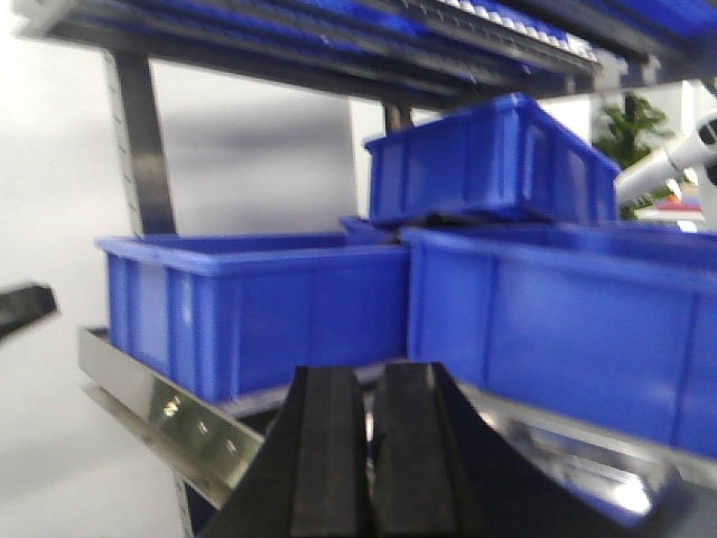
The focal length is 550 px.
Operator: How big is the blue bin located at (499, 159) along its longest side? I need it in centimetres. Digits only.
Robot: 48.4
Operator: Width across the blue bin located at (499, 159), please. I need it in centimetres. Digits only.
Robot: 18.1
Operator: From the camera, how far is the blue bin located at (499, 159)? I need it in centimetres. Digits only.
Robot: 88.3
